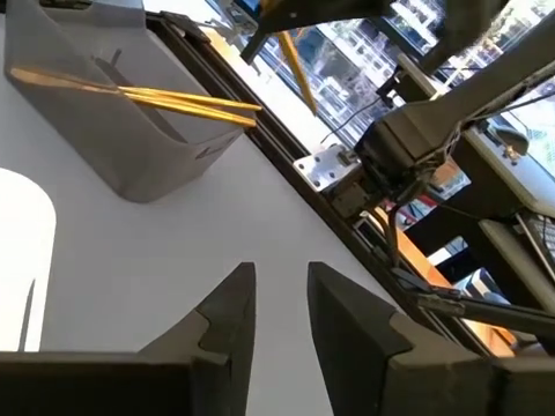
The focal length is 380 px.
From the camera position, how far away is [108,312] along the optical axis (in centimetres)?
23.3

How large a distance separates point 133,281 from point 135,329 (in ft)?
0.118

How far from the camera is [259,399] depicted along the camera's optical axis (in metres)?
0.265

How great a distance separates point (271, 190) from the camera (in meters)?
0.451

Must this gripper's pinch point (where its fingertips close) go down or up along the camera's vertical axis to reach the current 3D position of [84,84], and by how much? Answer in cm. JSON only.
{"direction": "up", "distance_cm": 11.0}

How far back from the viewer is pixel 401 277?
0.471 m

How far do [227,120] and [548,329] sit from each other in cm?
39.2

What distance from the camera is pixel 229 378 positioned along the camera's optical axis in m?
0.055

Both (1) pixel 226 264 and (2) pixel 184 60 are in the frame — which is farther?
(2) pixel 184 60

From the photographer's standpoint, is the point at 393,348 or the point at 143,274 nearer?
the point at 393,348

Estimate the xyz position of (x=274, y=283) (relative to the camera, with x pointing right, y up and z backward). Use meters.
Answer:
(-0.003, -0.071, -0.350)

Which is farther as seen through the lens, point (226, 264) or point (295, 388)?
point (226, 264)

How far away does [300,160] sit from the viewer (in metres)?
0.504

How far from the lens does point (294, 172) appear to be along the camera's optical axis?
0.487 meters

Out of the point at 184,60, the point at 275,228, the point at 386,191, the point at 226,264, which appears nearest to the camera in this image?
the point at 226,264

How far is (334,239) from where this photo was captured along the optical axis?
469mm

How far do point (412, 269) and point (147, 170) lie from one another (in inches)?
15.14

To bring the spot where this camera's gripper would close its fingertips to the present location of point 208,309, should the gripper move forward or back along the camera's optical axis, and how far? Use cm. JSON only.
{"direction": "back", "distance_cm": 3.7}

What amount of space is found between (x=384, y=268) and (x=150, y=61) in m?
0.361

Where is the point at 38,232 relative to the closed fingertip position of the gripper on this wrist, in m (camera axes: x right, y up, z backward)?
(-0.109, 0.009, -0.050)

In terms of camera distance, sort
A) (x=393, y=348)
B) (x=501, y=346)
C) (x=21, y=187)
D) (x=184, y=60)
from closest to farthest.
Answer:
(x=393, y=348) < (x=21, y=187) < (x=184, y=60) < (x=501, y=346)

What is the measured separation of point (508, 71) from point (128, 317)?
425mm

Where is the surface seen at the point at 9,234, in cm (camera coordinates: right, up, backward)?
(-13.1, -1.3, -17.2)

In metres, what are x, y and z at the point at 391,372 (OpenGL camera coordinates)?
(0.017, -0.025, -0.059)

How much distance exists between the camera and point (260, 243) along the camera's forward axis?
0.376 m

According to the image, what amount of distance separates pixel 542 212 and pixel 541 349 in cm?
27.5

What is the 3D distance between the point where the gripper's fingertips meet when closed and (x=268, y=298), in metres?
0.232
